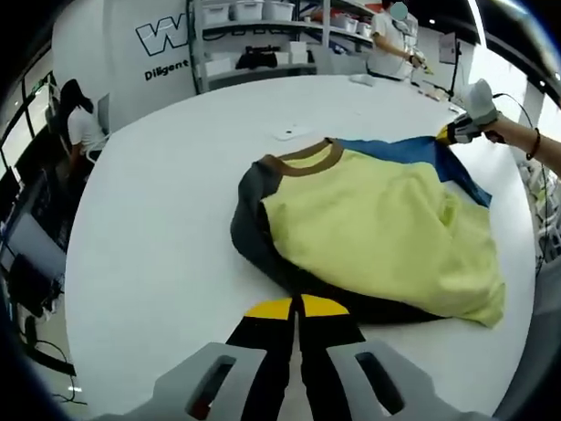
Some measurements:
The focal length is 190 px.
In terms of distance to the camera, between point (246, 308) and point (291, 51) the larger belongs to point (291, 51).
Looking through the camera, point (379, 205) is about 0.162 m away.
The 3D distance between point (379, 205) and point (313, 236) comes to 0.075 m.
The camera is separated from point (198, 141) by 0.349 m.
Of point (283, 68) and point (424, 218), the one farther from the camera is point (283, 68).
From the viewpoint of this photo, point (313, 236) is 0.138 m away.
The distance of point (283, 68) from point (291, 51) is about 0.280 m.
